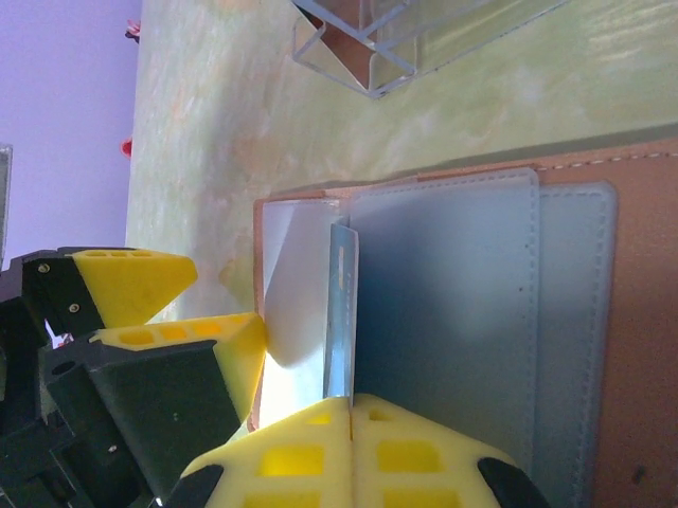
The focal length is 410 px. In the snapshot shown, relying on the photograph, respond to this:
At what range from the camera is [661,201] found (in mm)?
65

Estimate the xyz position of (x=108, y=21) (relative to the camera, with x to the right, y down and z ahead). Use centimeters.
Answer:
(-34.3, -34.3, 60.0)

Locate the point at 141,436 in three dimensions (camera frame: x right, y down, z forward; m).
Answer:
(-0.062, 0.056, 0.126)

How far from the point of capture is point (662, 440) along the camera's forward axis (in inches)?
2.46

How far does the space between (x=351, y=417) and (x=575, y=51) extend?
0.270 feet

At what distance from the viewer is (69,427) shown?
0.121 metres

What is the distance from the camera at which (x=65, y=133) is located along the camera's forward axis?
0.577 metres

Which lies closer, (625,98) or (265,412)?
(625,98)

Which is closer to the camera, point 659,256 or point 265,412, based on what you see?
point 659,256

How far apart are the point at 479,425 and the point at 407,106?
0.084 metres

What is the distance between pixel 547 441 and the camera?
0.077 meters

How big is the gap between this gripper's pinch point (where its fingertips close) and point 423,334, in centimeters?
2.6

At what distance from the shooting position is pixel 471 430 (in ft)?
0.297

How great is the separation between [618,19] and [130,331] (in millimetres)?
150

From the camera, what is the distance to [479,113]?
95 millimetres

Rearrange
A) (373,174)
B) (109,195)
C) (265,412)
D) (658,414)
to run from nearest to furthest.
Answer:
1. (658,414)
2. (373,174)
3. (265,412)
4. (109,195)

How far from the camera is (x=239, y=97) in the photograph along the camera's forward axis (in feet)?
0.743

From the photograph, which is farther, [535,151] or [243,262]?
[243,262]

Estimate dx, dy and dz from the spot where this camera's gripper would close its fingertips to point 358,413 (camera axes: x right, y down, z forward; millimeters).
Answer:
(2, -5, -12)

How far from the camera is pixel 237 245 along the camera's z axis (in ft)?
0.710

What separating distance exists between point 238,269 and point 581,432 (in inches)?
6.78

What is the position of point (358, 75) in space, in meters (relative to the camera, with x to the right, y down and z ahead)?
(0.005, -0.053, 0.122)

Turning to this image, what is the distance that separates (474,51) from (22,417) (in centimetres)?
17.0

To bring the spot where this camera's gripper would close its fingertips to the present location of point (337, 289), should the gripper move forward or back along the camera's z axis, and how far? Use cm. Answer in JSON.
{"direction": "forward", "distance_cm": 3.1}

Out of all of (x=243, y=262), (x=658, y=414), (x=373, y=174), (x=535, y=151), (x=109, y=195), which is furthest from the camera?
(x=109, y=195)

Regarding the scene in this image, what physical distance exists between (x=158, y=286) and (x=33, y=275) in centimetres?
6.0

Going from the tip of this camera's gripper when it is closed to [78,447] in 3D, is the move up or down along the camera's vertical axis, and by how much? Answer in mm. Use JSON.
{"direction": "down", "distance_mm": 22}
